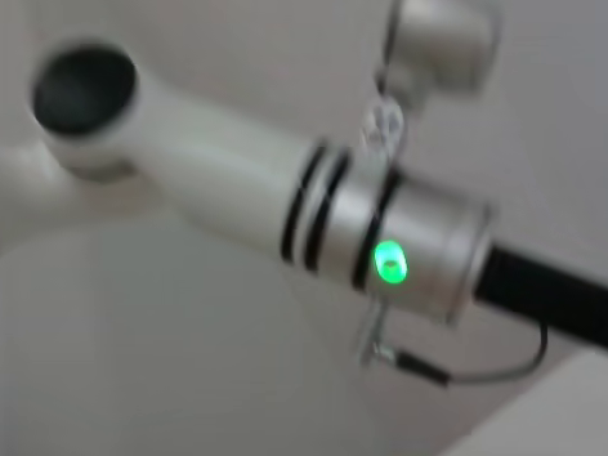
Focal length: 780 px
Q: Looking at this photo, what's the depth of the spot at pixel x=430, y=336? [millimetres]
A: Looks like 1026 mm.
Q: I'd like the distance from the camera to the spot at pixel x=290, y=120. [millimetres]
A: Estimated at 981 mm.
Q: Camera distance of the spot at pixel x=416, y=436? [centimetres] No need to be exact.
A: Somewhere near 101 cm.
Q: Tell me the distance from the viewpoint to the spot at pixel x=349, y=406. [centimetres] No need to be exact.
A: About 100 cm.
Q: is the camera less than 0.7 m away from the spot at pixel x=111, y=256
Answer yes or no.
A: no
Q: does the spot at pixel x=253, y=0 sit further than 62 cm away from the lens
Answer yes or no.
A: yes
